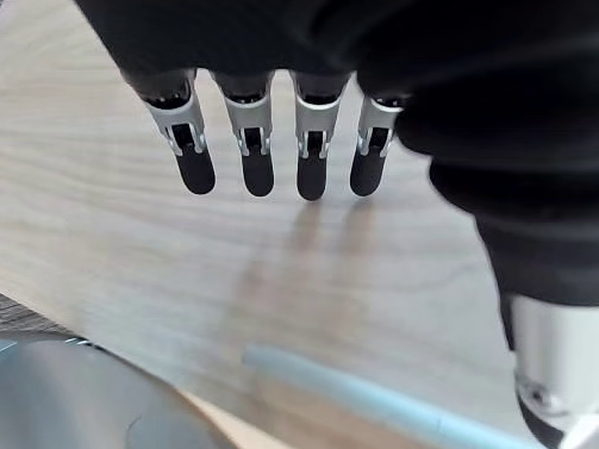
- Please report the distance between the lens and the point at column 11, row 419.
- 173 mm or so.
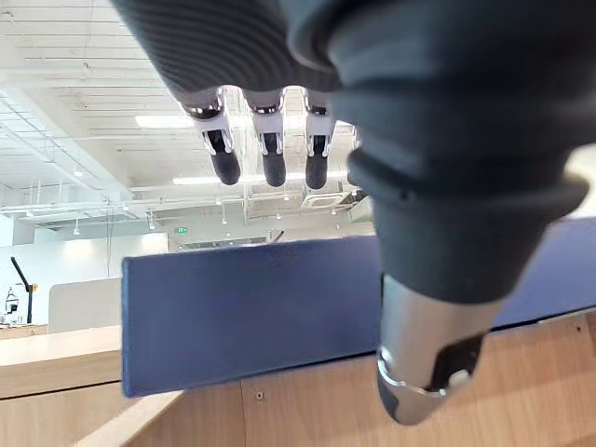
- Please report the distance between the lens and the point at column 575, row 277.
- 120 mm or so.
